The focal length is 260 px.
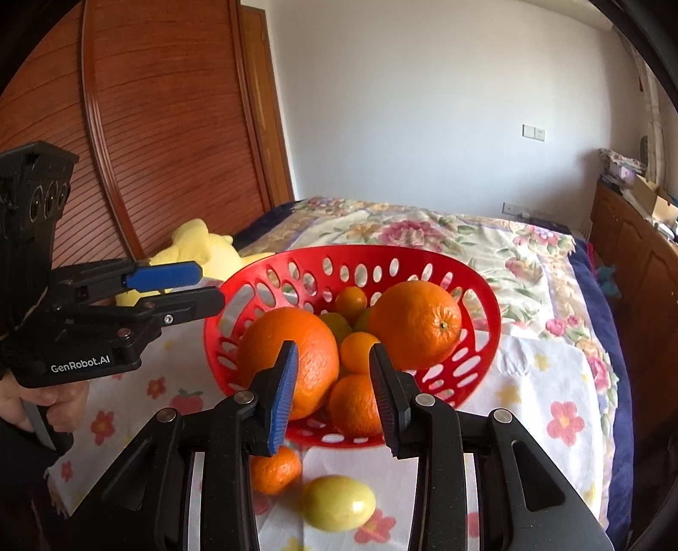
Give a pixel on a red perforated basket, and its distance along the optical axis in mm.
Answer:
(382, 253), 298 mm

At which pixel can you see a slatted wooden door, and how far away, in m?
(169, 125), 0.656 m

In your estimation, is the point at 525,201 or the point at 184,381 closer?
the point at 184,381

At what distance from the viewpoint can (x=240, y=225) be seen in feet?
3.606

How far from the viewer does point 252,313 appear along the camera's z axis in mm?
254

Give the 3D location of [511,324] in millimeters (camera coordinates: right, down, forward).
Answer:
(369, 102, 469)

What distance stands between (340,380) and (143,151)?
0.894m

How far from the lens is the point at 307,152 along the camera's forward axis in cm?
205.5

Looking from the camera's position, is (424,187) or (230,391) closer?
(230,391)

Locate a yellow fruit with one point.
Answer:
[337, 503]

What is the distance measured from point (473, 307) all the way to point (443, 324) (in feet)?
0.230

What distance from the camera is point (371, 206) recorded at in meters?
1.254

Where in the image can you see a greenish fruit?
(336, 325)

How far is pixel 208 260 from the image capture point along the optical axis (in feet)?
2.092

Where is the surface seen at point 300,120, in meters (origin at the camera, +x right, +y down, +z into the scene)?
(-0.313, -1.280, 1.889)

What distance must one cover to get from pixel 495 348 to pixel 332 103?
2072 mm

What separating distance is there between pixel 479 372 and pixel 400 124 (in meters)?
1.884

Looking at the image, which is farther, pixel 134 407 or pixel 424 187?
pixel 424 187

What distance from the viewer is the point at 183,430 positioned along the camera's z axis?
5.9 centimetres

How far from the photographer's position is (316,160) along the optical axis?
2.067m

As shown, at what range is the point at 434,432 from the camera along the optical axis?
0.062m
